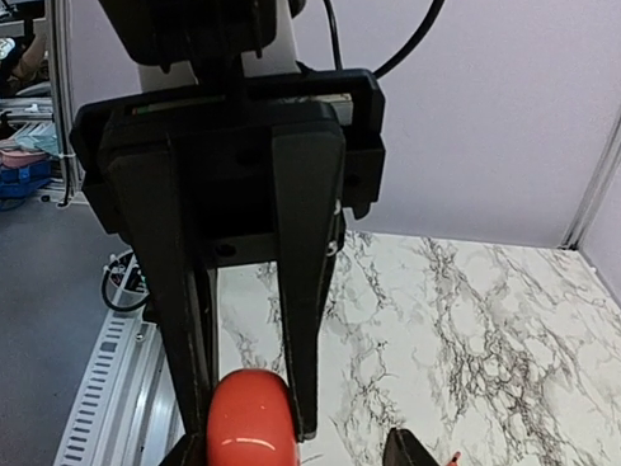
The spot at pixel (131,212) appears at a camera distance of 10.5 cm.
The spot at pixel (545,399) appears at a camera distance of 48.1 cm.
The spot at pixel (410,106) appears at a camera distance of 68.9 cm.
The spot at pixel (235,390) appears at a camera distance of 9.4 cm.
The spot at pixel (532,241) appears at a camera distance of 86.3 cm.
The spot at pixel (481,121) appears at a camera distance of 70.8 cm.
